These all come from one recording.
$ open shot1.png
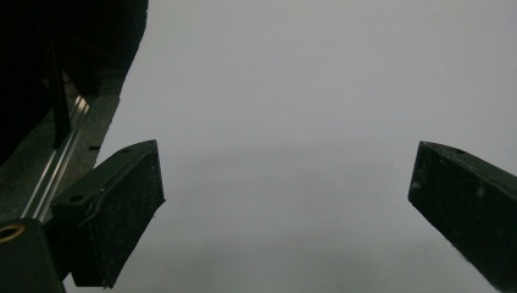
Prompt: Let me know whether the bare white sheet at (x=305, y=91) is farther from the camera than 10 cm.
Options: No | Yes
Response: Yes

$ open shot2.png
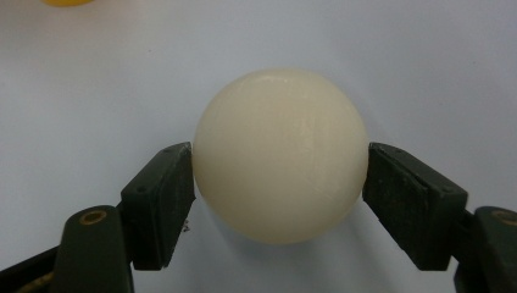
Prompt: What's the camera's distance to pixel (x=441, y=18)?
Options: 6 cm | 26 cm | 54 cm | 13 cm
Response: 13 cm

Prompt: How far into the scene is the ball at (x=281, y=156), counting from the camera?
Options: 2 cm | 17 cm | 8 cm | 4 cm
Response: 8 cm

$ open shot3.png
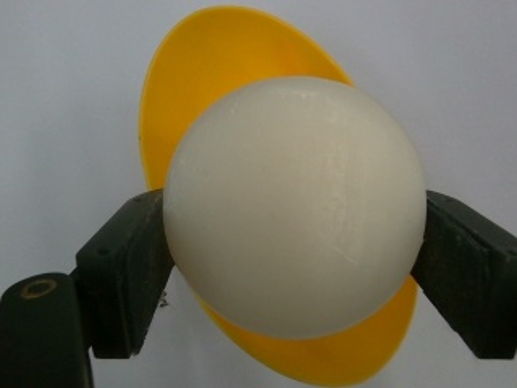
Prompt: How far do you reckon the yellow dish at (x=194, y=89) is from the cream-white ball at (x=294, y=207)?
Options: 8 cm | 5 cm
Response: 8 cm

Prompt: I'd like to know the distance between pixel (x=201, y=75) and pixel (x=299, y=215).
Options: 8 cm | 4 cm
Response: 8 cm

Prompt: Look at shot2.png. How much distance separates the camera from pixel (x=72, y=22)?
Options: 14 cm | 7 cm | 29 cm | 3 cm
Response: 14 cm

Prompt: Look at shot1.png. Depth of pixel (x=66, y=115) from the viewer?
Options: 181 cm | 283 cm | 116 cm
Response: 116 cm

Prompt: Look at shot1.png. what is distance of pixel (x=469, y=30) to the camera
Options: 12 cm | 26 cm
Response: 26 cm

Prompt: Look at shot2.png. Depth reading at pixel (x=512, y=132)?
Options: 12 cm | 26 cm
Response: 12 cm

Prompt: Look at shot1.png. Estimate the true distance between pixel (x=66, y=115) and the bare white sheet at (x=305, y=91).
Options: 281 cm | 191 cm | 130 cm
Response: 130 cm

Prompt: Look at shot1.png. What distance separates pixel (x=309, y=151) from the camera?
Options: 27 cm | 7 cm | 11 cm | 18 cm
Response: 18 cm

